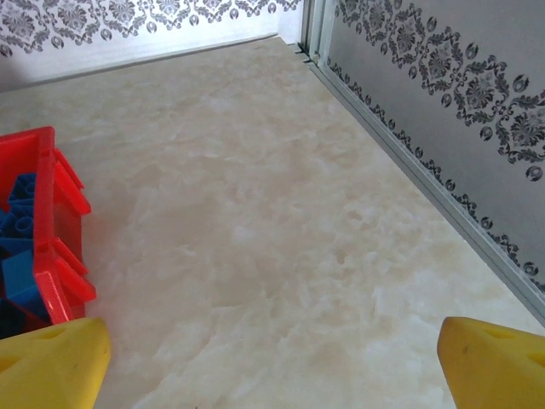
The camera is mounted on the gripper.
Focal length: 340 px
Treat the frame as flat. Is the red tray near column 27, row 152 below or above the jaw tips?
Above
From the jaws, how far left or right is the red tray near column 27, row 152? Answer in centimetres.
Left 20.1 cm
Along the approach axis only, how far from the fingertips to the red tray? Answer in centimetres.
19.7 cm
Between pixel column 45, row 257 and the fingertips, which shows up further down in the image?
The fingertips
